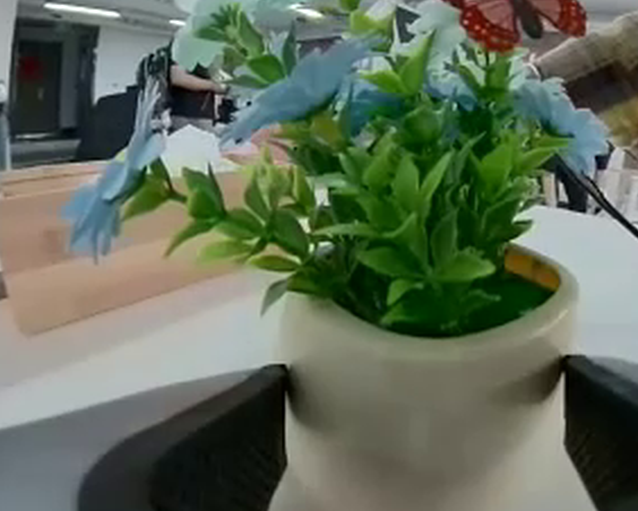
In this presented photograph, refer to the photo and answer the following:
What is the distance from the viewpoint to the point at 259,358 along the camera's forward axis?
206 mm

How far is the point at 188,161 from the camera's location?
0.31 m

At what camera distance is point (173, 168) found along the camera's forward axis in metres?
0.31

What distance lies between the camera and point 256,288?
0.28 meters

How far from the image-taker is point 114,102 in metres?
1.59

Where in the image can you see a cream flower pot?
(421, 414)

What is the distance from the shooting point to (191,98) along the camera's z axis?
2.08m
